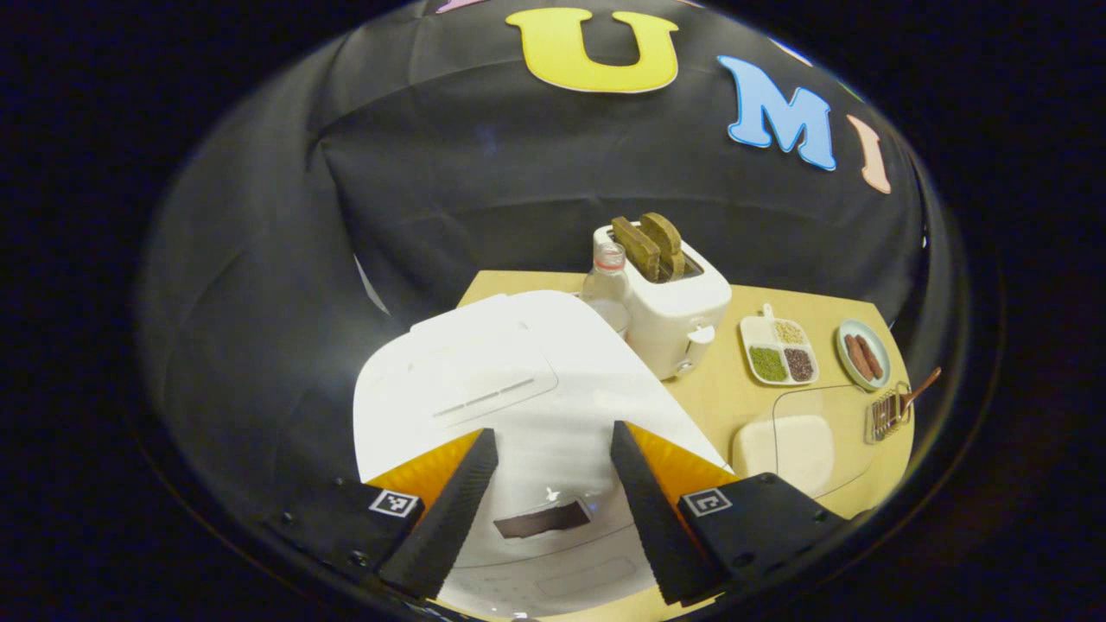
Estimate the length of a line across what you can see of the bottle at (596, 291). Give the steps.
True span ≈ 6.7 cm
Edges: (580, 292), (626, 290)
Apparent span = √((626 − 580)² + (292 − 290)²) = 46 px
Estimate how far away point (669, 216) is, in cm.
56.9
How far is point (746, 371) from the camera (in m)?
0.413
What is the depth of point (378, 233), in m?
0.622
